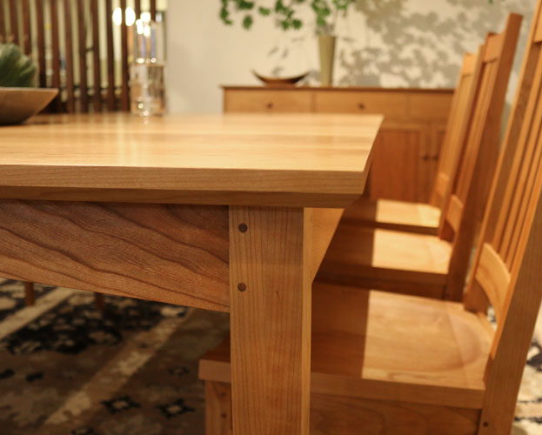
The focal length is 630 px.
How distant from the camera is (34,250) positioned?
649mm

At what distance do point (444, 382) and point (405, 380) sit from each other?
53 mm

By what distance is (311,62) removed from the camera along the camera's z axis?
4043 mm

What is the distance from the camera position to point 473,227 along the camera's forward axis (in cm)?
140

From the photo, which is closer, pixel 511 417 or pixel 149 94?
pixel 511 417

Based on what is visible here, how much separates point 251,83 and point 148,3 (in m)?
0.85

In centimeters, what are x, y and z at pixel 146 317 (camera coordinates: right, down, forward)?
(-45, 36, 231)

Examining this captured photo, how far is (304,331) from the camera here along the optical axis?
24.7 inches

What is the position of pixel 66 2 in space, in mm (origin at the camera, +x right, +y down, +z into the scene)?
(-1250, -1318, 3987)

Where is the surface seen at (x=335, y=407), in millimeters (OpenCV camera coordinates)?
(92, 271, 895)

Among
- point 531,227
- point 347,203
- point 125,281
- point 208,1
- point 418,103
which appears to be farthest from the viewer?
point 208,1

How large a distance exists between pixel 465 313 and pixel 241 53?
3252mm

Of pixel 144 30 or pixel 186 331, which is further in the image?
pixel 186 331

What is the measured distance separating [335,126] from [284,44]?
2935 millimetres

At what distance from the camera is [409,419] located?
0.86 m

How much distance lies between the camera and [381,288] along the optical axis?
58.6 inches

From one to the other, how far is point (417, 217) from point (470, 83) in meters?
0.44

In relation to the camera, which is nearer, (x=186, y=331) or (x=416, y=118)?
(x=186, y=331)

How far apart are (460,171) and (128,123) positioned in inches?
35.5

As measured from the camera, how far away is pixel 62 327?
2204 mm

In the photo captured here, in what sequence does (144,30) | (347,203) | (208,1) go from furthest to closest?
(208,1) → (144,30) → (347,203)

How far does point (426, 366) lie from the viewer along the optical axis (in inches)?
35.9

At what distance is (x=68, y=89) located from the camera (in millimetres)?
4284
